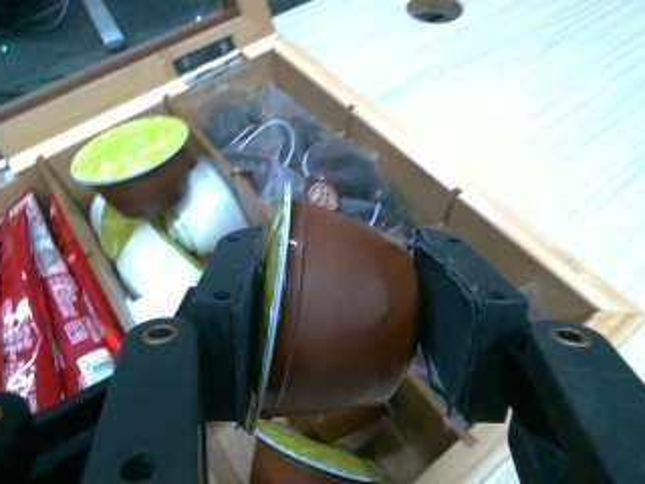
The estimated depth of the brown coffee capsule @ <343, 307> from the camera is 3.4 inches.
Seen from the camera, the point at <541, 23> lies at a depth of 14.9 inches.
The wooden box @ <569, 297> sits 6.5 inches from the camera.
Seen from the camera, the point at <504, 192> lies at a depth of 11.0 inches.
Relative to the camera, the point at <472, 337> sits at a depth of 3.0 inches.
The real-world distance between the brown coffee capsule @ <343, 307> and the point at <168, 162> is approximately 5.2 inches.
